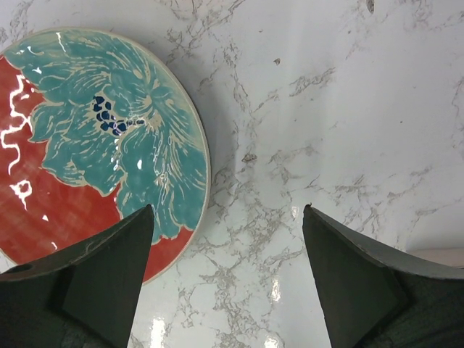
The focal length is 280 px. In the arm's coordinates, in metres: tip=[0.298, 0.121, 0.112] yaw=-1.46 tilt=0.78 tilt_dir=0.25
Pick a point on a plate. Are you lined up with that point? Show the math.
Plate: at (104, 141)
Going straight down, the gripper lands at: (243, 187)
Gap right in the image: about -0.116 m
Gap up in the image: about 0.041 m
Image right, in the arm's axes = (cos(yaw), sin(yaw)) = (cos(-1.46), sin(-1.46)) = (0.111, -0.994)
Image up, in the arm's axes = (-sin(yaw), cos(yaw)) = (0.994, 0.111)
Move = gap right * image right + gap up * image up = -0.116 * (0.111, -0.994) + 0.041 * (0.994, 0.111) = (0.028, 0.120) m
Target = tip + move = (0.298, 0.121) + (0.028, 0.120) = (0.326, 0.241) m
Distance to move = sqrt(0.028^2 + 0.120^2) = 0.123 m
Lined up (within 0.02 m)? 0.123 >= 0.02, so no
